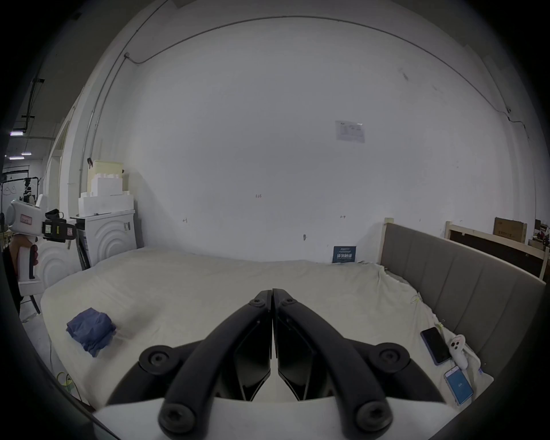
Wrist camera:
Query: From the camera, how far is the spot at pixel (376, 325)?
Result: 431 millimeters
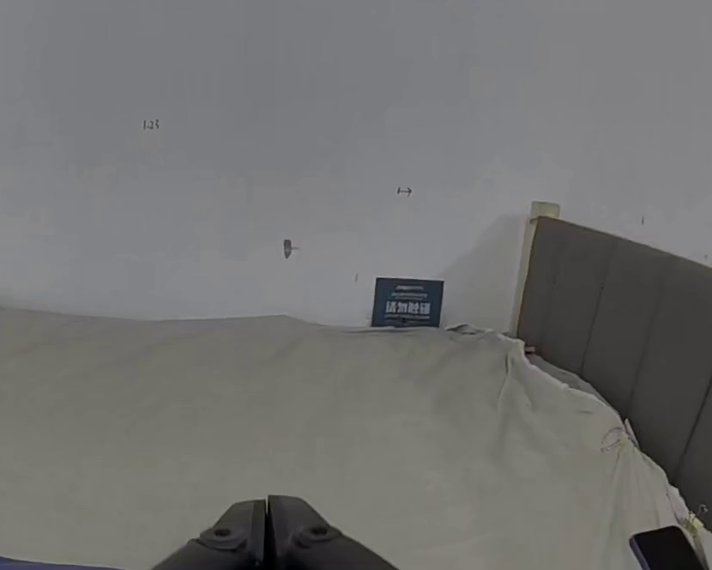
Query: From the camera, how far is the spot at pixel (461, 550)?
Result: 470 millimeters
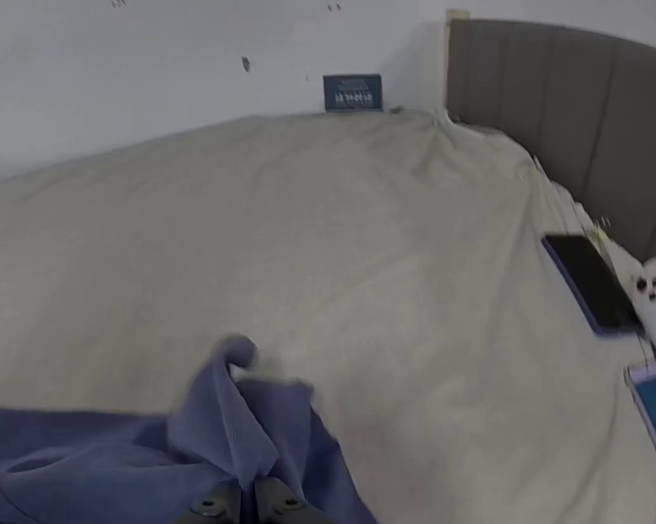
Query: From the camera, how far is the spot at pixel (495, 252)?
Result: 408 millimeters
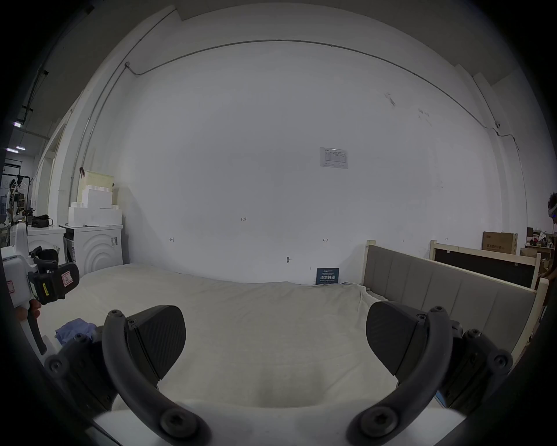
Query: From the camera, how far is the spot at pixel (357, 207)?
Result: 1177 millimeters
